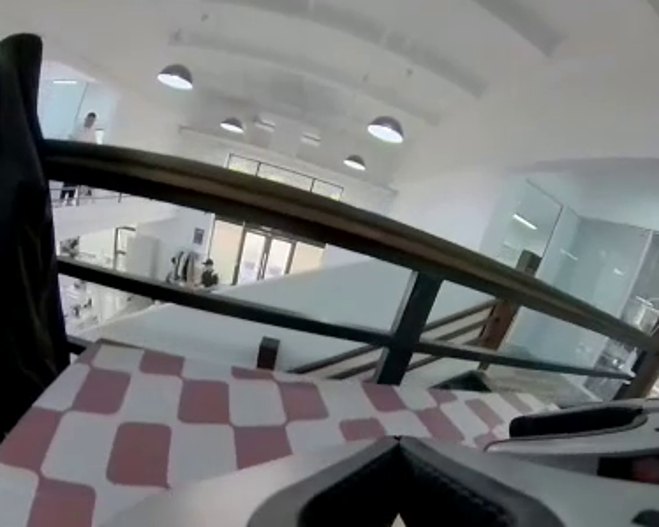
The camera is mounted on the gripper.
camera to the spot at column 481, row 272 distance pls
Report lengths in cm. Just the number.
Answer: 48.6
The spot at column 196, row 467 is how far from the camera in cm? Just the number.
Answer: 22.3
How much extra distance from the camera does the spot at column 268, row 120 have compared with the spot at column 404, row 76 in cm? Just the number.
Answer: 201.8
I'd like the distance from the camera to the spot at column 277, row 443. Report lengths in cm. Just the number.
Answer: 27.8
What's the distance from my viewpoint to the spot at column 226, row 355 in cm? Just the number.
Answer: 199.6
